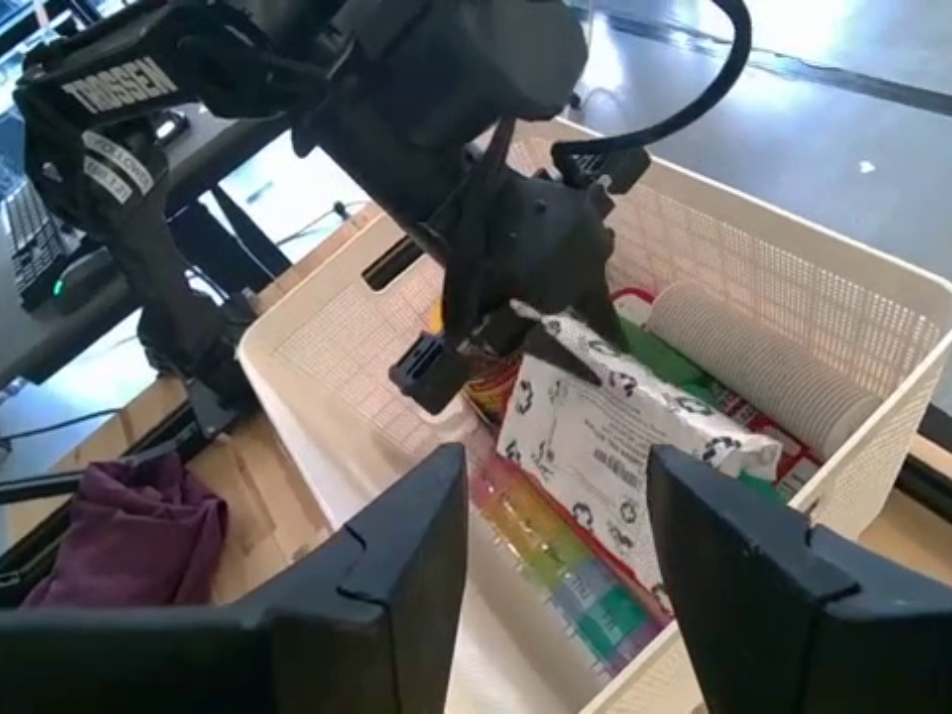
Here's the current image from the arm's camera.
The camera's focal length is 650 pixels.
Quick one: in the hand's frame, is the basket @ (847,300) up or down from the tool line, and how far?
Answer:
Move 43 millimetres down.
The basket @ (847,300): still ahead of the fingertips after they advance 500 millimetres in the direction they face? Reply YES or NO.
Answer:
NO
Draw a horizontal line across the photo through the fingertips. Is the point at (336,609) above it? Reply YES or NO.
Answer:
NO.
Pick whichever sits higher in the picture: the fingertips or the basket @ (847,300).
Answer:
In the picture, the basket @ (847,300) appears higher than the fingertips.
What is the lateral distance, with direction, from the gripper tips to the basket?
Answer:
Probably 176 millimetres right.
